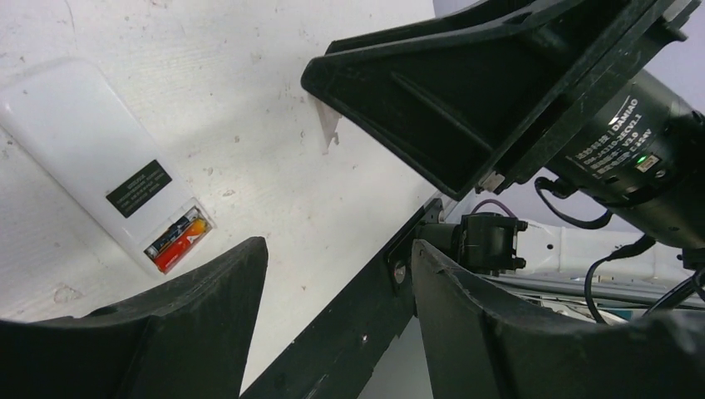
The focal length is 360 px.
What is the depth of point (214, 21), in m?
0.277
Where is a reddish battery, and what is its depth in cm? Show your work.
Position in the image: (167, 258)
Edges: (157, 268), (204, 221)
Size in pixels = sqrt((204 - 157)**2 + (268 - 221)**2) = 66 px
Actual size ~ 4.3 cm
Distance = focal length * actual size / size in pixels = 360 * 4.3 / 66 = 23.5 cm
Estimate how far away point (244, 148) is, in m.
0.300
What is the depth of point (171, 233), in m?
0.235
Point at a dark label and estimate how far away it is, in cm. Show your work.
Position in the image: (128, 197)
Edges: (116, 207), (162, 168)
Size in pixels = sqrt((162 - 116)**2 + (207 - 168)**2) = 60 px
Actual size ~ 3.5 cm
Distance = focal length * actual size / size in pixels = 360 * 3.5 / 60 = 21.0 cm
